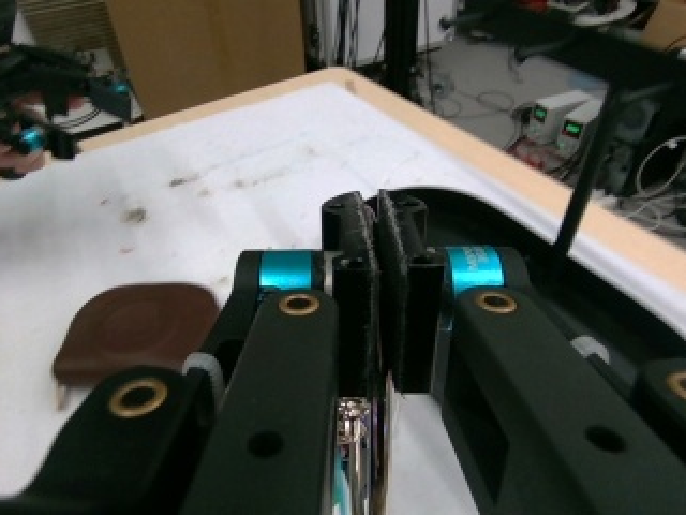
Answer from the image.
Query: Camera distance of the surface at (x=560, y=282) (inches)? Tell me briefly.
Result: Maybe 14.5 in.
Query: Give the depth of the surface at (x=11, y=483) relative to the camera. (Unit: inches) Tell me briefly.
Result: It's about 10.9 in away.
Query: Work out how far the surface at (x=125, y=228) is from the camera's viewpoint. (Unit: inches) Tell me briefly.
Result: Looks like 18.1 in.
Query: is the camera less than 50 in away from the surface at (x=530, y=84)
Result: No
